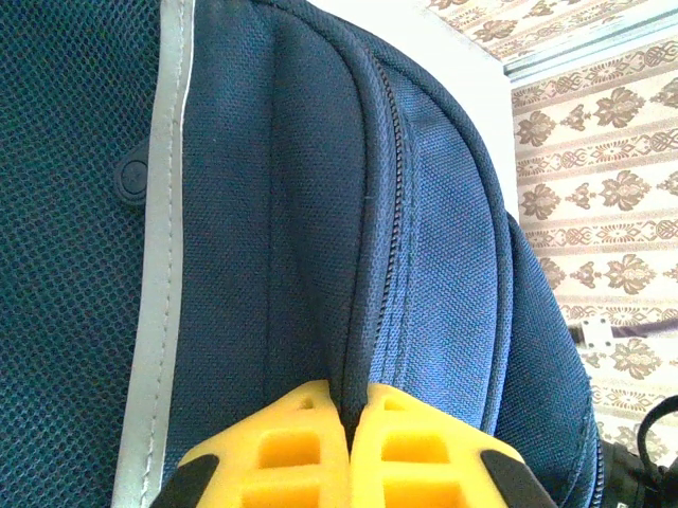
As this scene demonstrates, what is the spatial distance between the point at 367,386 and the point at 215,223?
1.96 inches

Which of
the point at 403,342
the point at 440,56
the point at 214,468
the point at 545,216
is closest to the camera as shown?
the point at 214,468

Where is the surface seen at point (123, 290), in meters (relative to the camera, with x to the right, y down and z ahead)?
(-0.051, 0.008, 0.095)

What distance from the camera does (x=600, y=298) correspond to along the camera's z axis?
2.307ft

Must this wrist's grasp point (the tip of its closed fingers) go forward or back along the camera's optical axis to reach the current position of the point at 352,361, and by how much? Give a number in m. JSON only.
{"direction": "back", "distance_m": 0.021}

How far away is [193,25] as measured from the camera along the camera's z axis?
99 millimetres

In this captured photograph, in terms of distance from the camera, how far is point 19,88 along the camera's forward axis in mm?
96

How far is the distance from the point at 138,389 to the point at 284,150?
0.200 ft

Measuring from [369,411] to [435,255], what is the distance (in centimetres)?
3.7

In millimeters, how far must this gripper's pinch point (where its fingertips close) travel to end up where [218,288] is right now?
40

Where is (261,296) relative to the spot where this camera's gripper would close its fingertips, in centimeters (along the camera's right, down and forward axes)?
(-2.0, -2.5, 0.0)

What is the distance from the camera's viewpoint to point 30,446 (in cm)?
8.6

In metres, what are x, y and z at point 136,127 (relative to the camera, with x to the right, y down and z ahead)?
(-0.051, -0.032, 0.101)

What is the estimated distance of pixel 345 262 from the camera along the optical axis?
77mm

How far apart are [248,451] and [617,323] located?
785 millimetres

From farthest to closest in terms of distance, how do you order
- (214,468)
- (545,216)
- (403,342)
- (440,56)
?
1. (545,216)
2. (440,56)
3. (403,342)
4. (214,468)

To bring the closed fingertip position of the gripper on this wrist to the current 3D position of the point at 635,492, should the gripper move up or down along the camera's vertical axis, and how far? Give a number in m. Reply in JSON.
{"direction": "down", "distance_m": 0.097}

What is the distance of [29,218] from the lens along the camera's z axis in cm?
9.3

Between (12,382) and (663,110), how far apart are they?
2.759 ft

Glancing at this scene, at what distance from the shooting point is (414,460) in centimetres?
7.1

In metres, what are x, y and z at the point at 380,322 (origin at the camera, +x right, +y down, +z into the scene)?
(0.007, 0.012, 0.075)

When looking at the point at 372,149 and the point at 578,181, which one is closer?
the point at 372,149

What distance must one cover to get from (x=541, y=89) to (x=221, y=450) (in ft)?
2.914

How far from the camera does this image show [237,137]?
0.313ft

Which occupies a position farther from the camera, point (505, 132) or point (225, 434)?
point (505, 132)

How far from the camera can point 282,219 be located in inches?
3.64
